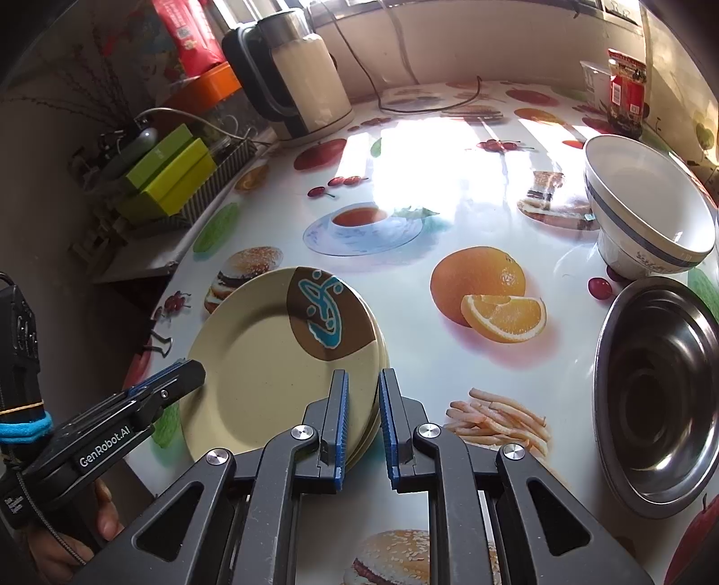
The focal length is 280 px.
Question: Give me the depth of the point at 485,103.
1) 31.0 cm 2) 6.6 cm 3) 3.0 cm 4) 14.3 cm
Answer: 1) 31.0 cm

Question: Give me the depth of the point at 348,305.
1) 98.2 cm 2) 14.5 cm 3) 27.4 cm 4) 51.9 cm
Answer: 2) 14.5 cm

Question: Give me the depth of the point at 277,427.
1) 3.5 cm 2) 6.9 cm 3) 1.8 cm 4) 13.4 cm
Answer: 4) 13.4 cm

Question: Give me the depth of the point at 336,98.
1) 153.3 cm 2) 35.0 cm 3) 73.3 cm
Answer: 2) 35.0 cm

